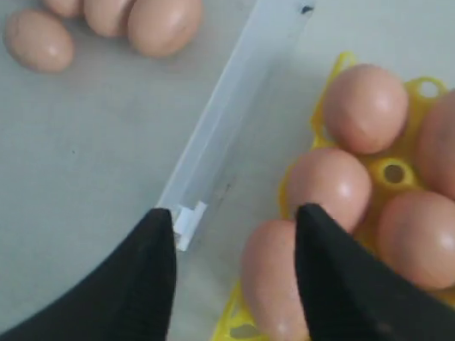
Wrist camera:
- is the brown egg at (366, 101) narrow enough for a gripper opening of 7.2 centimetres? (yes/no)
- yes
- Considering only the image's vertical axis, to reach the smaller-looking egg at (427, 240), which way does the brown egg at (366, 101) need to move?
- down
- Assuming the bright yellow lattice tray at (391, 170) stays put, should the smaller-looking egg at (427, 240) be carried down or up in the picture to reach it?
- up
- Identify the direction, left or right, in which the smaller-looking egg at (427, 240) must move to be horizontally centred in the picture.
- left
